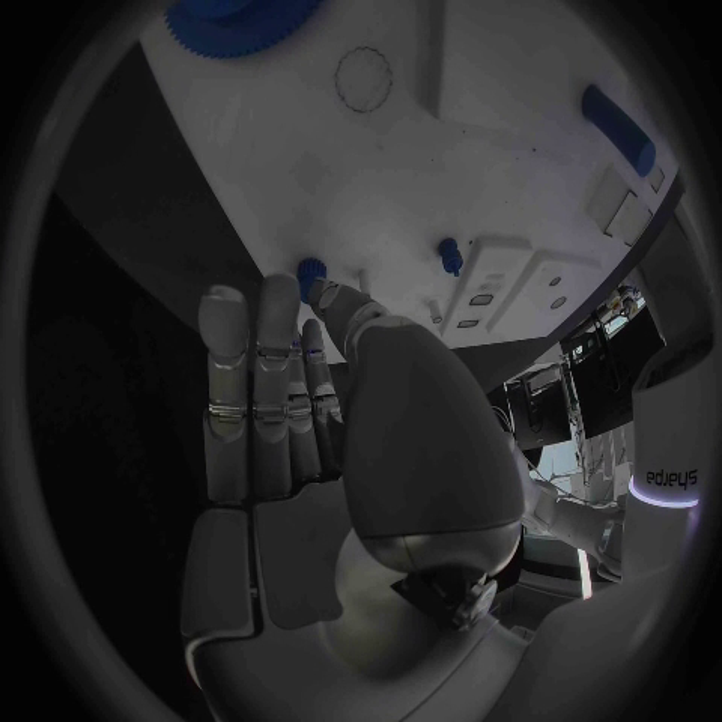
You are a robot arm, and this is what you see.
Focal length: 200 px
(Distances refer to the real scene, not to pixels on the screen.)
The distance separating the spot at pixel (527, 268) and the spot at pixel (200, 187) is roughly 24.6 cm.
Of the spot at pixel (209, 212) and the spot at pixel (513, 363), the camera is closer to the spot at pixel (209, 212).
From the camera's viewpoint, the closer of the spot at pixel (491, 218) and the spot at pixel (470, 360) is the spot at pixel (491, 218).
